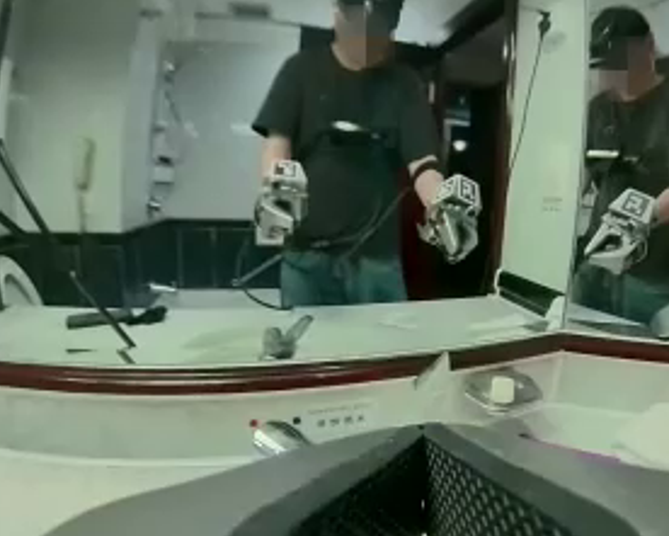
Seen from the camera, pixel (498, 406) lies at a depth of 0.42 meters.
Seen from the camera, pixel (187, 117) lies at a depth of 2.20 meters.
Seen from the camera, pixel (112, 277) lies at a depth of 1.77 meters.
Seen from the camera, pixel (95, 115) lies at a depth of 1.59 meters.
Seen from the camera, pixel (558, 292) lies at a depth of 0.87 meters.
